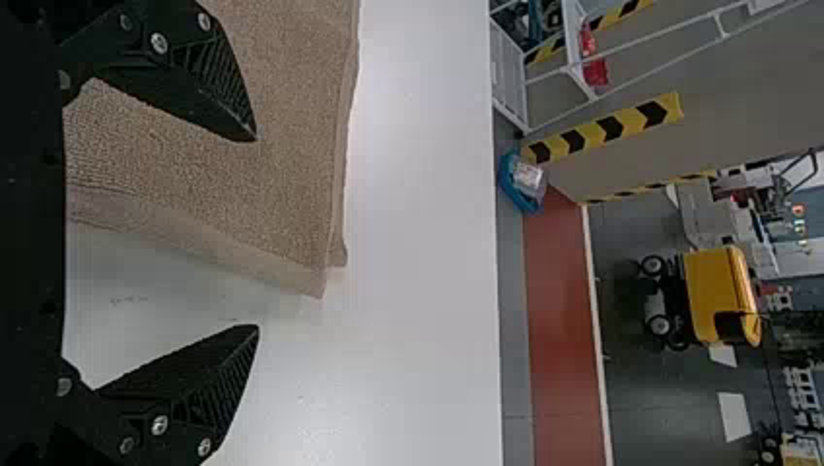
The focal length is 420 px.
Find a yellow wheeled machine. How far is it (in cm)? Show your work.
Position in the image: (702, 305)
Endpoints: (698, 251), (705, 344)
Apparent size = sqrt((705 - 698)^2 + (344 - 251)^2) = 93 px
Real size ≈ 74.6 cm
Distance = focal length * real size / apparent size = 420 * 74.6 / 93 = 336.9 cm
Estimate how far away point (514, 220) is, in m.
2.222
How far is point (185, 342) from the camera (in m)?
0.215
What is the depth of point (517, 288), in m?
2.114
